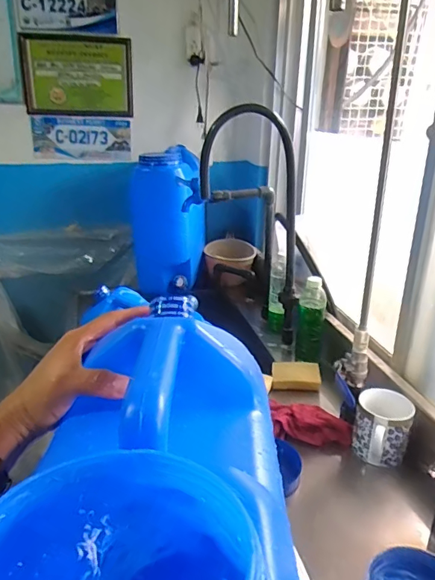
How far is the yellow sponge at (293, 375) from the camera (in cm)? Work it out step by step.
Edges: (271, 376), (321, 377)
Real span ≈ 10.7 cm
Apparent span = √((321 - 271)² + (377 - 376)²) = 50 px
Focal length ≈ 470 px
Distance = focal length · real span / apparent span = 470 · 10.7 / 50 = 100.6 cm
